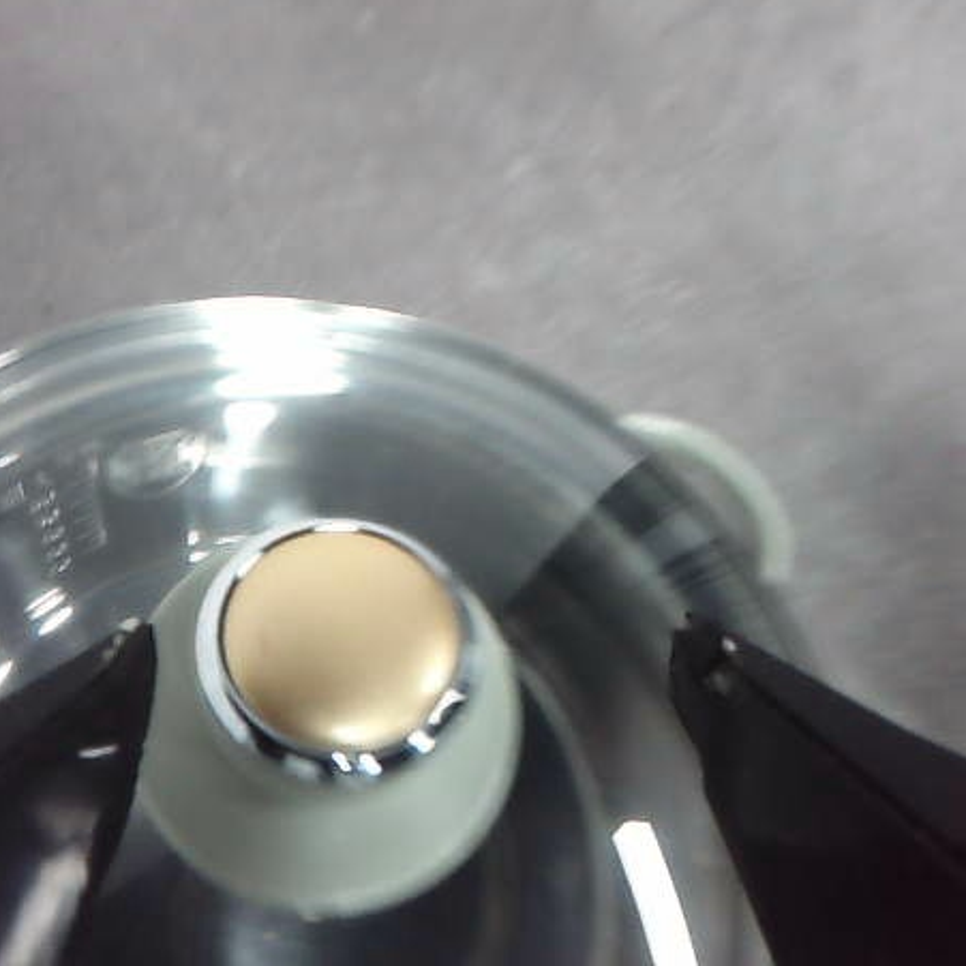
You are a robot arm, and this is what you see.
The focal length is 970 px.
**Question:** If the screen darkens row by row starting at the bottom, which of the knob or the lid goes dark first?
**Answer:** the knob

**Question:** If the lid and the knob were packed into a tray keeping their left-to-right order from the photo, which end would the lid go in, right or left?
**Answer:** left

**Question:** Under the convention that brightness falls off with distance from the lens in a depth image, which object shows up more brightly, the knob or the lid?
**Answer:** the knob

**Question:** Suppose a cable pulls the knob and the lid toward the lens at the same speed. Does the knob arrive first?
**Answer:** yes

**Question:** After rotating the frame by 180°, which direction from the knob, right or left, would you look to find the lid?
**Answer:** right

**Question:** With scissors working down from the picture's top, which of the knob or the lid do they reach first?
**Answer:** the lid

